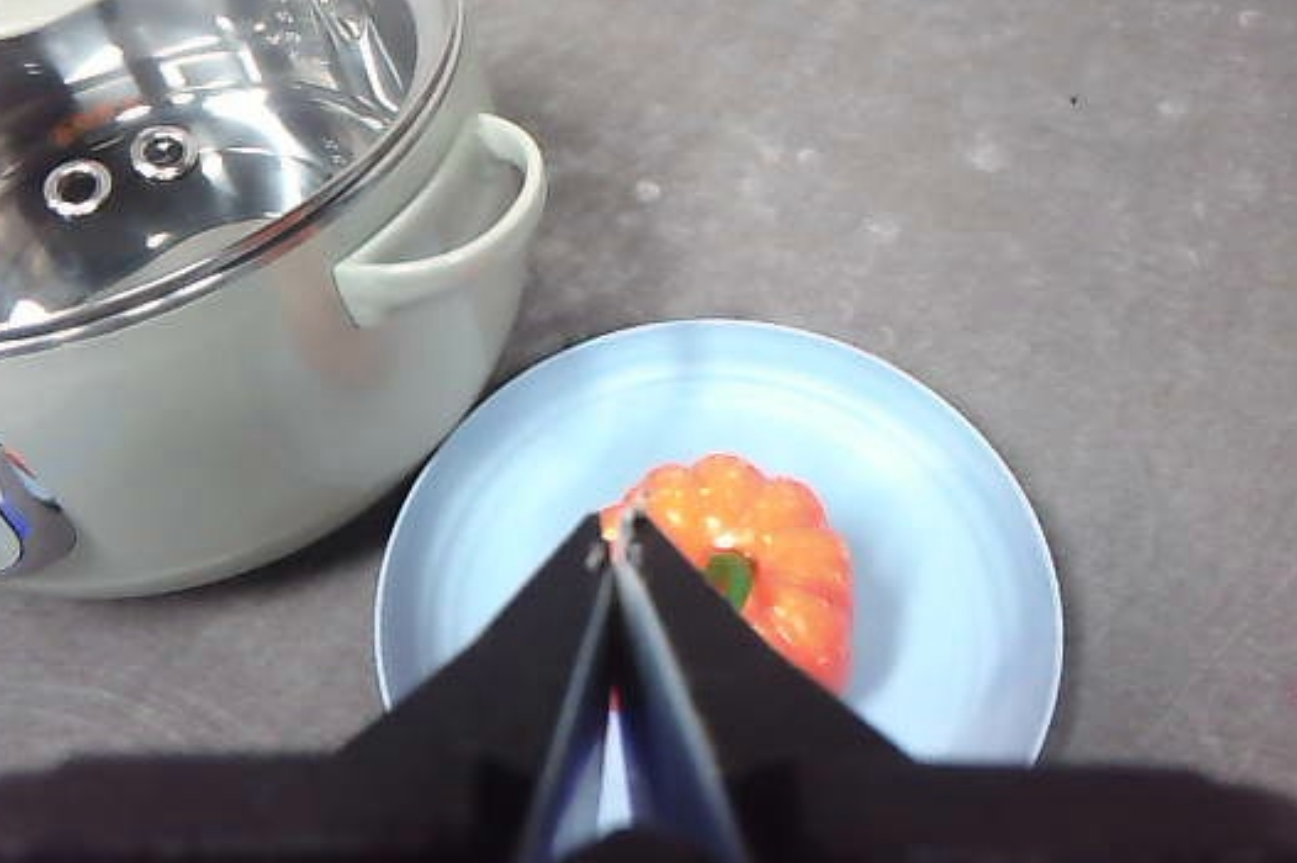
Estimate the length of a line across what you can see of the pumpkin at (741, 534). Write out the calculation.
True size ≈ 6.7 cm
Edges: (652, 471), (851, 611)
Apparent size = √((851 − 652)² + (611 − 471)²) = 243 px
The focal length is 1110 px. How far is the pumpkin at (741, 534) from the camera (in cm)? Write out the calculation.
Depth = focal length × true size / apparent size = 1110 × 6.7 / 243 = 30.6 cm
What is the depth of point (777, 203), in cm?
47.0
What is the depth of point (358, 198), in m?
0.294
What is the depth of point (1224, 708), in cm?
32.1
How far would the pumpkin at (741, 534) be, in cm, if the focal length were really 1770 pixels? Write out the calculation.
Depth = focal length × true size / apparent size = 1770 × 6.7 / 243 = 48.8 cm
